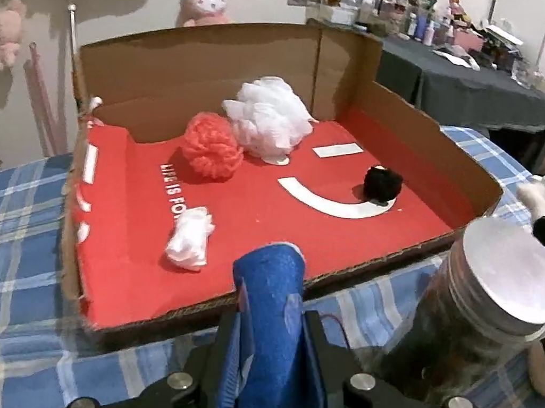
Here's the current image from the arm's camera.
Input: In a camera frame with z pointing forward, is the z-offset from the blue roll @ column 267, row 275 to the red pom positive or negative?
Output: positive
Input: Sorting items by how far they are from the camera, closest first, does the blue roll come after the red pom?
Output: no
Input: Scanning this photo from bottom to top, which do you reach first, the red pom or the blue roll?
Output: the blue roll
